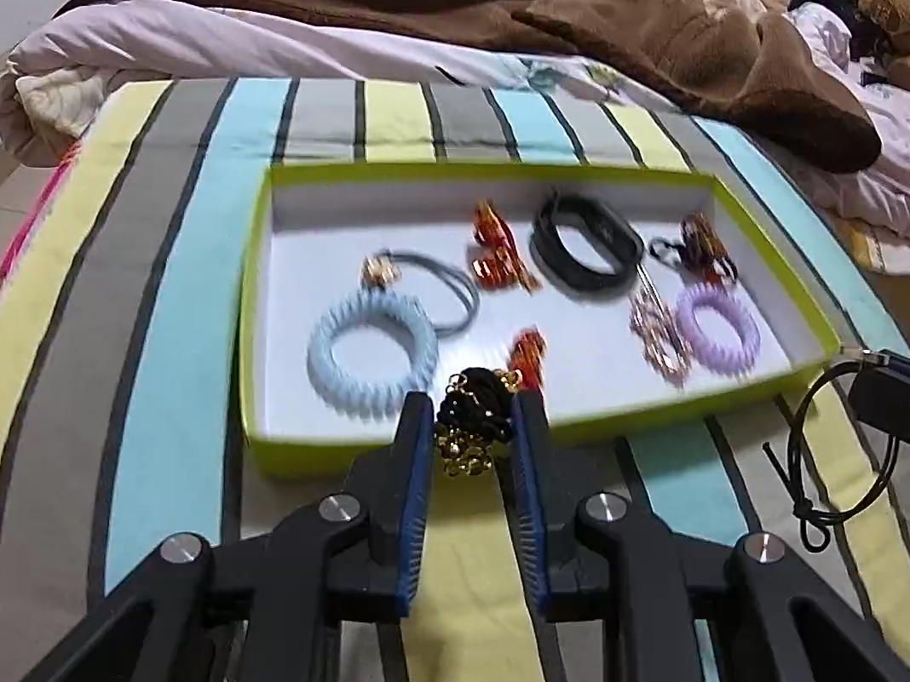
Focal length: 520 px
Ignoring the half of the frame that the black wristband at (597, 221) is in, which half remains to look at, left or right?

left

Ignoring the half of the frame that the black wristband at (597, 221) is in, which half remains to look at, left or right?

left

